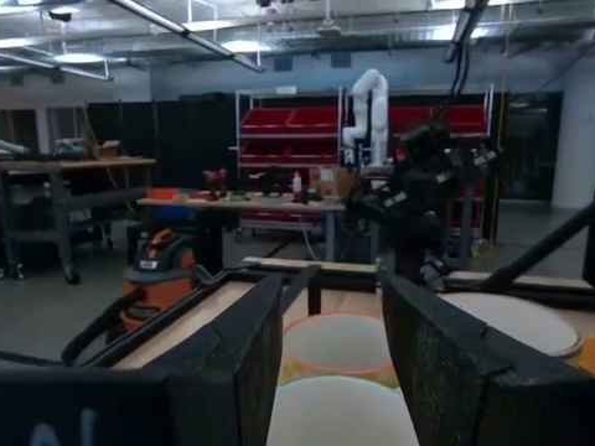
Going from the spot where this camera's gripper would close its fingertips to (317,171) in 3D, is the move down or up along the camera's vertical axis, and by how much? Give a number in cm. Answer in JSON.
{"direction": "up", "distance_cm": 46.1}

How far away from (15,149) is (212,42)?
264.5 centimetres

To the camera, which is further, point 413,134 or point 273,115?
point 273,115

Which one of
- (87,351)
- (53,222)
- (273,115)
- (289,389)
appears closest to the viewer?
(289,389)

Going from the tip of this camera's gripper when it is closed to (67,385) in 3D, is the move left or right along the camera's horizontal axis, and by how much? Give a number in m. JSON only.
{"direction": "left", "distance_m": 0.032}

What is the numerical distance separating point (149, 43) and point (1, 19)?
1692mm

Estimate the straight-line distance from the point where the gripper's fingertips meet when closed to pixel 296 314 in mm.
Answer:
594

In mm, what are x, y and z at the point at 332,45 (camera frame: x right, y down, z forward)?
(449, -2263, 5110)

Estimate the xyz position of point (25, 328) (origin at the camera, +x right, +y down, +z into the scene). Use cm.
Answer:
(-193.5, 75.4, 285.0)

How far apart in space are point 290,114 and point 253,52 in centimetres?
129.6

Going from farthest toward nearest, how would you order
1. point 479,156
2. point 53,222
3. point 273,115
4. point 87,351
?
1. point 273,115
2. point 53,222
3. point 87,351
4. point 479,156

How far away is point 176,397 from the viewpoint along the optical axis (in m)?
0.036

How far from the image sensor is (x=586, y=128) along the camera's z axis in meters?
4.921

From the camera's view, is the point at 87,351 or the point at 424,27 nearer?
the point at 87,351

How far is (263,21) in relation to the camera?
188.83 inches

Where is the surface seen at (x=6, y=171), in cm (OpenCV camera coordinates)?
(-273.7, -48.4, 379.2)

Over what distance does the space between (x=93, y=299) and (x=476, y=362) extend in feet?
12.488

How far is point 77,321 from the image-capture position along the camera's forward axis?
2.982 metres

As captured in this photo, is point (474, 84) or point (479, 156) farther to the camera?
point (474, 84)

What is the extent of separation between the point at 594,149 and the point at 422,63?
2.401 metres

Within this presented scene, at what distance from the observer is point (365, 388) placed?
0.684 feet

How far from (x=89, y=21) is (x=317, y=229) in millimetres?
3928

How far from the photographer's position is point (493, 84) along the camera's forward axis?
4.893 m

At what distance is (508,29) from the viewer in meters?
4.669

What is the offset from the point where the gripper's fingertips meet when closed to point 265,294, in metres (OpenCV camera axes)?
(-0.019, -0.004, -0.018)

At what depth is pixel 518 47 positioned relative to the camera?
4.982 m

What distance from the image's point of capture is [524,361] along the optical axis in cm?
6.1
